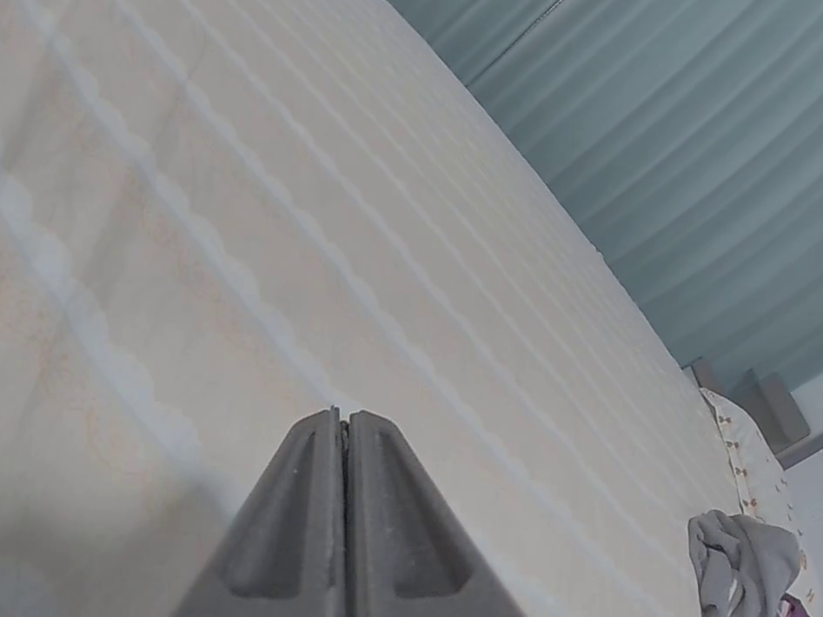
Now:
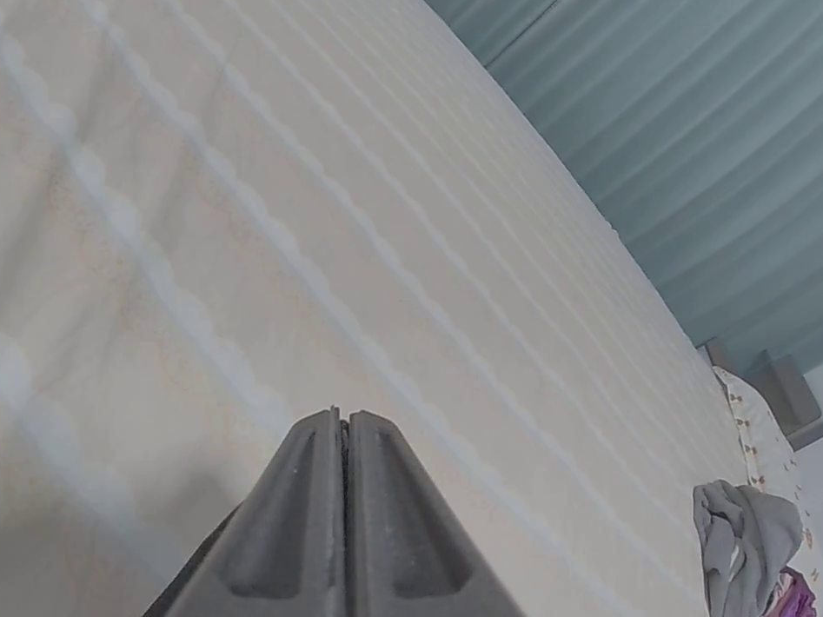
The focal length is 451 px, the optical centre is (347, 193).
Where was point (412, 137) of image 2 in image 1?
[392, 161]
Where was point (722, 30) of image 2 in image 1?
[707, 49]
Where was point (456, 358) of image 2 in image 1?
[440, 408]
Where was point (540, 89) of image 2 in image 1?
[524, 108]
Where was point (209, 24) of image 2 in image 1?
[171, 37]
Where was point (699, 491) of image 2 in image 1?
[693, 524]
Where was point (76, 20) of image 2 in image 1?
[18, 30]
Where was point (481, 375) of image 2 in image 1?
[468, 426]
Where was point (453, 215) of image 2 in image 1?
[436, 245]
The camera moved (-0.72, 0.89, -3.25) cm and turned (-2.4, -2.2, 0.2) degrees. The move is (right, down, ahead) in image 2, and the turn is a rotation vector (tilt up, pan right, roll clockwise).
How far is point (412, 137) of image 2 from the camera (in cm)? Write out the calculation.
Same point in image 1: (392, 161)
Lens distortion: small
With the camera's turn undone = (392, 161) rotated by (2.4, 2.2, -0.2) degrees = (410, 142)
Shift in y = 142 − 137 = 5 px, too small to triangulate
Estimated depth ≈ 48.2 cm
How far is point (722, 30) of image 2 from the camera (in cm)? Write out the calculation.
Same point in image 1: (707, 49)
Lens distortion: too large to triangulate
Estimated depth ≈ 108.0 cm
